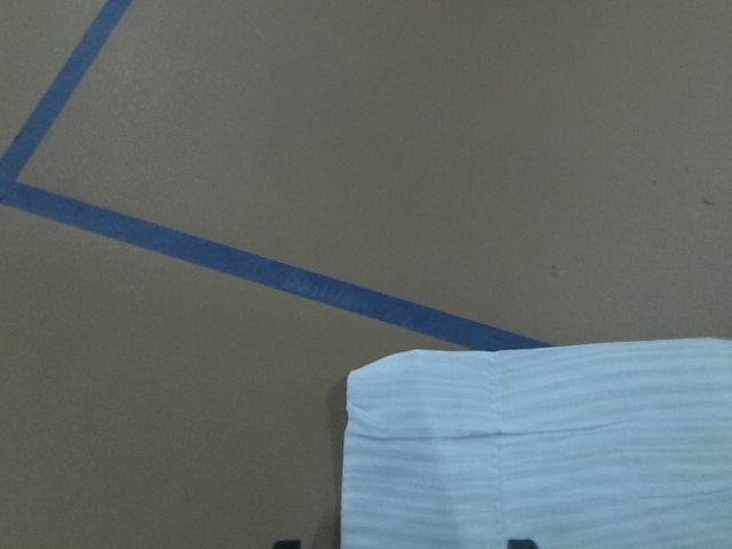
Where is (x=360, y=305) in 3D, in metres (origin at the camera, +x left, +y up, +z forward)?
(0.002, -0.010, 0.185)

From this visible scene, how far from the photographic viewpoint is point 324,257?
192 millimetres

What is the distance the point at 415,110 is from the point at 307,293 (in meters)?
0.090

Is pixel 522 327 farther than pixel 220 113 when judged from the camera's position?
No

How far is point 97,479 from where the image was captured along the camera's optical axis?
0.163 m

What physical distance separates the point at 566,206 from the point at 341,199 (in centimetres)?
8.6

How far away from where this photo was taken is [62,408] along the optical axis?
0.170 metres

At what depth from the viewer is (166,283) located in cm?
18.6

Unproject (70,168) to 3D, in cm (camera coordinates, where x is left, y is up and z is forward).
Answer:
(11.3, 4.1, 20.2)

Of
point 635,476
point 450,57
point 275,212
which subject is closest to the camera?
point 635,476

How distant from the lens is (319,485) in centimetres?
16.4

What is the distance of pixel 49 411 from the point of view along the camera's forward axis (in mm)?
170

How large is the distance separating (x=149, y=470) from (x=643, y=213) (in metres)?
0.196

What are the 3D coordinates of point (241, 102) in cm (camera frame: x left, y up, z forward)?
(5.1, 7.1, 21.6)

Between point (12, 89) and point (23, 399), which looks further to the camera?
point (12, 89)

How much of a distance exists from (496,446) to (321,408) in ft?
0.186

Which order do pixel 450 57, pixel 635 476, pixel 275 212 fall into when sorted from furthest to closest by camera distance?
pixel 450 57
pixel 275 212
pixel 635 476

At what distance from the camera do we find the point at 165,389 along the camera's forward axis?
17.3 cm

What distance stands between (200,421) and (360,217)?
0.294 feet

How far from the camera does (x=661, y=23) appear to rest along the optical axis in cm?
23.9

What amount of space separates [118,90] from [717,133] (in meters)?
0.246

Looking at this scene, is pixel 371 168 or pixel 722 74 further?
pixel 722 74

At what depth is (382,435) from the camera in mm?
167
